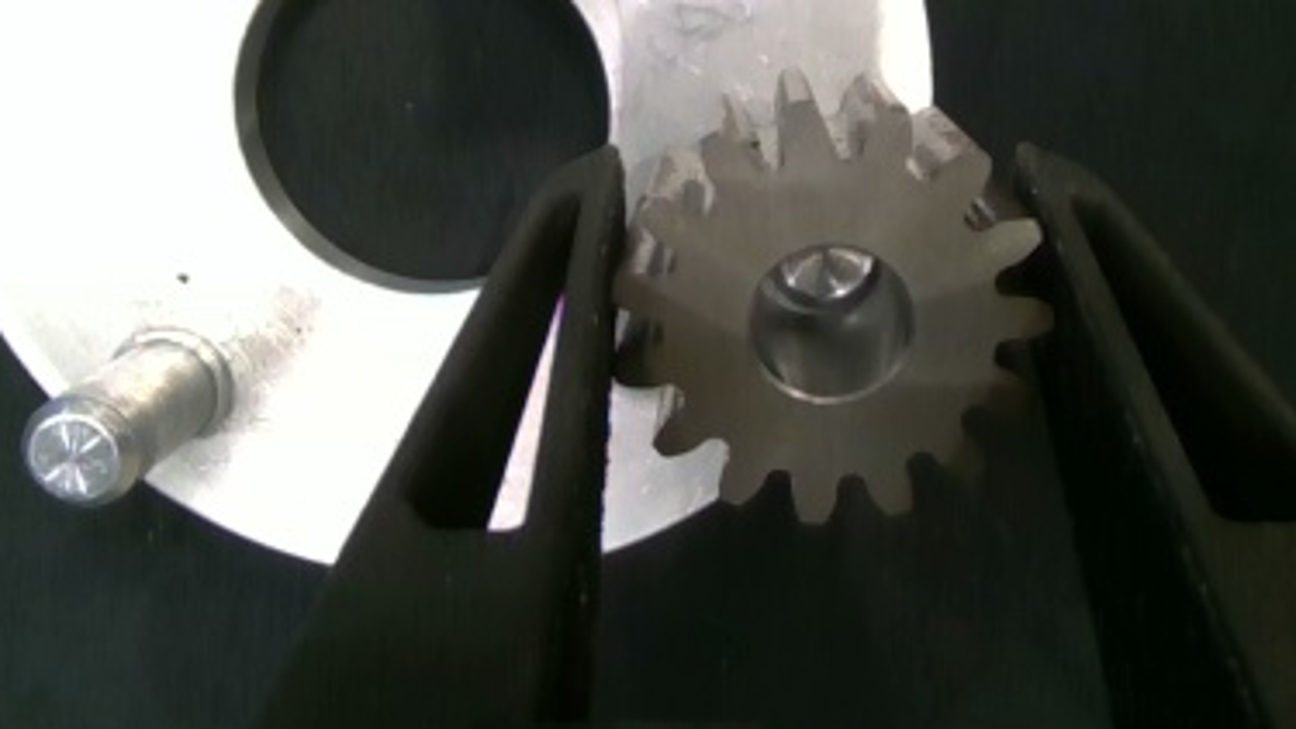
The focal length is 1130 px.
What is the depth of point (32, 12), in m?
0.152
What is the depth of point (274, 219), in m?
0.158
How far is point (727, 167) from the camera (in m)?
0.101
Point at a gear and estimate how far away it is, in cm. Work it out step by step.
Pixel: (820, 309)
Endpoints: (658, 177), (973, 409)
Size in pixels = sqrt((973 - 658)^2 + (409 - 177)^2) = 391 px
Actual size ≈ 3.6 cm
Depth = focal length * actual size / size in pixels = 1130 * 3.6 / 391 = 10.4 cm
